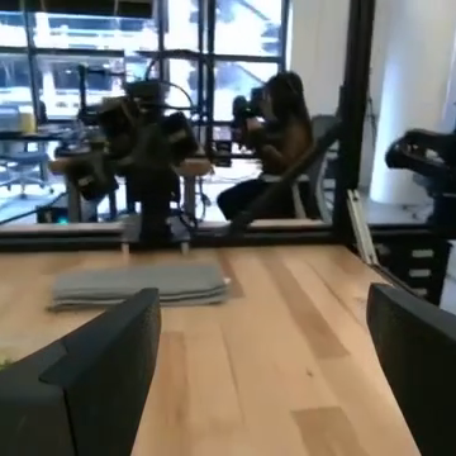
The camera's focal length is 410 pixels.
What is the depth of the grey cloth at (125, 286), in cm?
55.6
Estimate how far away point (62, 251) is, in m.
0.74
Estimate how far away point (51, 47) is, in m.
3.87
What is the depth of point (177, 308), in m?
0.54
